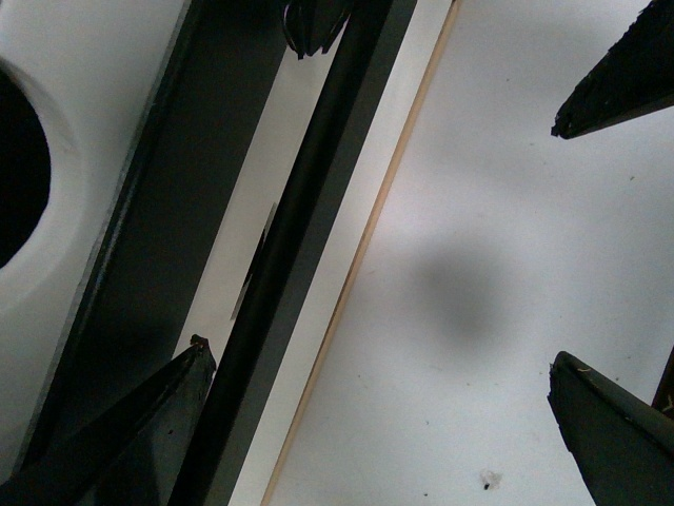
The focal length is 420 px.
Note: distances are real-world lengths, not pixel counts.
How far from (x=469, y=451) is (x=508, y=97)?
0.19 m

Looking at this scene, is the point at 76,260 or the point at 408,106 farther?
the point at 408,106

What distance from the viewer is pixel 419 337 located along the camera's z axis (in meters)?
0.23

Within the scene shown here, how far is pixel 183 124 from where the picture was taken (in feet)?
0.26

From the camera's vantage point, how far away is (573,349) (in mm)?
205

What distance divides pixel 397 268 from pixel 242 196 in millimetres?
137

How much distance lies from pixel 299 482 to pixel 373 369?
80 mm

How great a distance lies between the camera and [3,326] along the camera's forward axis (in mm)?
67

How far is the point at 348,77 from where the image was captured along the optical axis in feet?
0.27

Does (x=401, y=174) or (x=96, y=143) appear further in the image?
(x=401, y=174)

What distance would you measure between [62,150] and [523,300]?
0.21 metres

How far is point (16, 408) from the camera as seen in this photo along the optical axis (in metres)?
0.07

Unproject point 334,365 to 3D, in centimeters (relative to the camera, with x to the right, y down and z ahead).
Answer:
(-0.2, 6.1, 24.2)

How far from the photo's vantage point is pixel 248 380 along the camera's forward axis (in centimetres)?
8.1

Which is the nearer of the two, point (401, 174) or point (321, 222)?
point (321, 222)

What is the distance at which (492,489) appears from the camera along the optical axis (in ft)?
0.69

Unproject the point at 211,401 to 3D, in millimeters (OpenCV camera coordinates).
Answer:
(-25, 28, 83)
